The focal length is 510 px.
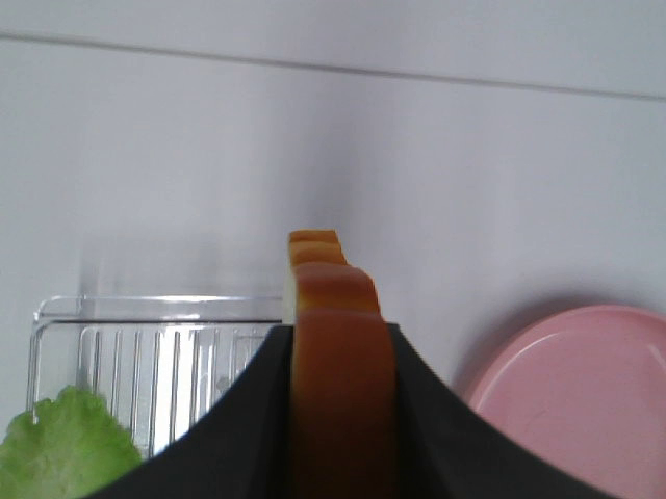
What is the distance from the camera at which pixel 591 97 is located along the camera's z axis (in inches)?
14.50

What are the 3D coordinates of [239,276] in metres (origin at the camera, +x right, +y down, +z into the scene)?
(-0.057, 0.031, 0.319)

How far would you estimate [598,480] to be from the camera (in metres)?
0.334

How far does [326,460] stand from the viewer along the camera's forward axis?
0.085 meters

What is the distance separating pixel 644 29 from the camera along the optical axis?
1.250 feet

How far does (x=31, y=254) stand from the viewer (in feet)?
0.990

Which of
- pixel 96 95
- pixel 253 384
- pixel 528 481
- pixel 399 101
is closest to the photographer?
pixel 528 481

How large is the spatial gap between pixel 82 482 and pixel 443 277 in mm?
240

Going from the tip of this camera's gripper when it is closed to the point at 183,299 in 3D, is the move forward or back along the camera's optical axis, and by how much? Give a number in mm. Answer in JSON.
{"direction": "forward", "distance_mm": 191}

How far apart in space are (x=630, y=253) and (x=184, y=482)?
0.374m

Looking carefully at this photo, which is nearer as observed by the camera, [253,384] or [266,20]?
[253,384]

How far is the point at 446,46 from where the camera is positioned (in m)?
0.356

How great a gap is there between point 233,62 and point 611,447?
0.350 meters

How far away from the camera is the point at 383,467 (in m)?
0.087

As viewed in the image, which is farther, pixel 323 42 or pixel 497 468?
pixel 323 42

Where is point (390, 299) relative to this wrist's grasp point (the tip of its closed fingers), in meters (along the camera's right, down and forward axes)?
(0.038, 0.016, 0.210)

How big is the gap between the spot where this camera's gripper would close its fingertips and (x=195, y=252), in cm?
21.3

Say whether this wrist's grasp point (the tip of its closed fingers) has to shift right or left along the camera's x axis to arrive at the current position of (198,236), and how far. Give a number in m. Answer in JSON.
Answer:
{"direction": "left", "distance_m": 0.082}

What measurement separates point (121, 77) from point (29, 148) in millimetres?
68

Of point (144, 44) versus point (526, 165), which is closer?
point (144, 44)

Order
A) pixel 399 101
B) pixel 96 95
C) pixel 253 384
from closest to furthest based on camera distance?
pixel 253 384, pixel 96 95, pixel 399 101

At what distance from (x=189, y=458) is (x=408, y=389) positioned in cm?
3.7

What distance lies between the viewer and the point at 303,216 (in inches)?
12.94

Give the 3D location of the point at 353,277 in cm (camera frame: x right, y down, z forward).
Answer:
(0.5, 1.1, 11.6)

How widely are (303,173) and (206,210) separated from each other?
66 mm

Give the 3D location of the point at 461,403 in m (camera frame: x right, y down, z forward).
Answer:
(0.021, 0.029, 0.084)

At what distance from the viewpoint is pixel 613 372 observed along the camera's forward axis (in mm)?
342
